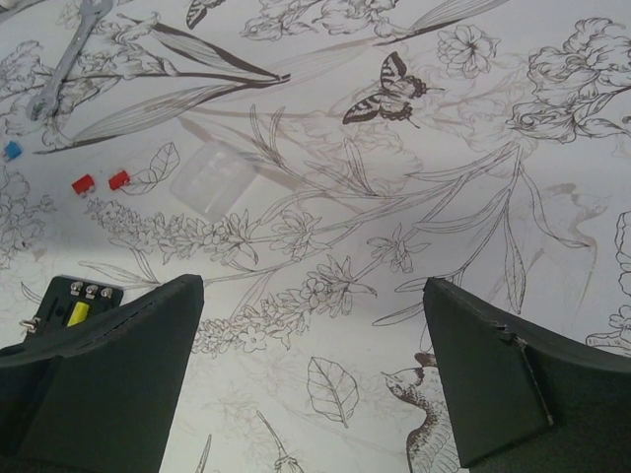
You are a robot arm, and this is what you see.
Operator: Is the spot at pixel (91, 163) or is the spot at pixel (226, 334) the farther one from the camera?
Robot: the spot at pixel (91, 163)
Operator: What is the depth value of the fuse box at pixel (77, 300)?
Robot: ~30.8 centimeters
Operator: Estimate how far from the lens the spot at pixel (560, 71) is.
Robot: ~32.7 centimeters
Operator: the depth at the spot at pixel (433, 94)?
Robot: ~34.0 centimeters
Operator: Find the distance between the spot at pixel (246, 250) and the camera.
Robot: ~31.5 centimeters
